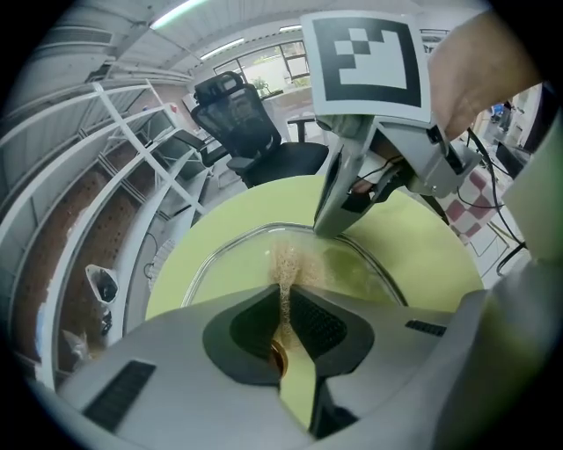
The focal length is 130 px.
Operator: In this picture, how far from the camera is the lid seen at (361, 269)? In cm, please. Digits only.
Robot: 13.9
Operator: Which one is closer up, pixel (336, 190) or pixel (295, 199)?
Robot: pixel (336, 190)
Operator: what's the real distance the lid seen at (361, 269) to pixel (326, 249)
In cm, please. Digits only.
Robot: 4.9
